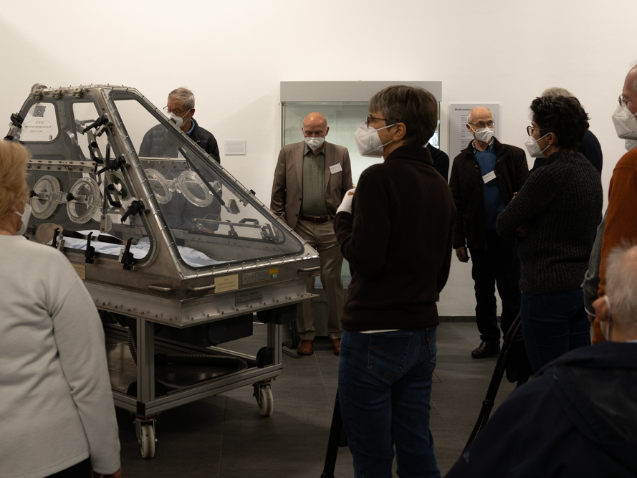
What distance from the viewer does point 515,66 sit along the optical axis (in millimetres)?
5929

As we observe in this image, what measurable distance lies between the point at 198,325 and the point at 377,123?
1.43 m

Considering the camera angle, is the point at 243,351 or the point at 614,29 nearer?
the point at 243,351

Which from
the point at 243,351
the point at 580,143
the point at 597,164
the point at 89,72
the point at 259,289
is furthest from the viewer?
the point at 89,72

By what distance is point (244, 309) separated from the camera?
292cm

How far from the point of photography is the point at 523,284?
2.53 meters

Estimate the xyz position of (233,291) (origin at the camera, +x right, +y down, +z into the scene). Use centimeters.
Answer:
(-40, 25, 287)

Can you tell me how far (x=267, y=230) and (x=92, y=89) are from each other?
1186 millimetres

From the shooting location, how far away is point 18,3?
5.69 meters

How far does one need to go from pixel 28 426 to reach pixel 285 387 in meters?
2.74

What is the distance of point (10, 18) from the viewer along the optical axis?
18.7 ft

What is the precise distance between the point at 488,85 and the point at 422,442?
4694 millimetres

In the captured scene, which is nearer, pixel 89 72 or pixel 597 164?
pixel 597 164

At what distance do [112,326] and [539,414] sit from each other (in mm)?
3385

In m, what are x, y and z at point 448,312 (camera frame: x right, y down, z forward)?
(1.31, 0.73, 6.10)

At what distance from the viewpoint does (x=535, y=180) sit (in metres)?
2.46

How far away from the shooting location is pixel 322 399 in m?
3.83

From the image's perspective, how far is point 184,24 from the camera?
578 cm

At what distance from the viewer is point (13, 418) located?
1.40 metres

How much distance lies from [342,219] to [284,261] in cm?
116

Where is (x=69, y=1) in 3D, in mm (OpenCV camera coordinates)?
(-2343, -2241, 5715)

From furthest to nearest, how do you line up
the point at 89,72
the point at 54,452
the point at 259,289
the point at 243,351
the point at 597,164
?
1. the point at 89,72
2. the point at 243,351
3. the point at 597,164
4. the point at 259,289
5. the point at 54,452

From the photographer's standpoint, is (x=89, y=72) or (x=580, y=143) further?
(x=89, y=72)
